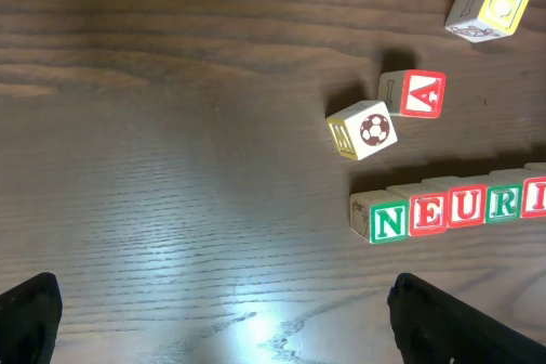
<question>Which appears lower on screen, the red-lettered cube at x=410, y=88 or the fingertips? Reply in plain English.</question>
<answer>The fingertips are lower in the photo.</answer>
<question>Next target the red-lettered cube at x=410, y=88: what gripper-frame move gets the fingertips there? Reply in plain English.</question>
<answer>Move 12.5 cm to the right, 1.9 cm up and 16.0 cm forward.</answer>
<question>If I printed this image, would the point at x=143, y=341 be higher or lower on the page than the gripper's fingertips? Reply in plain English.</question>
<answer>The point at x=143, y=341 is lower in the image.</answer>
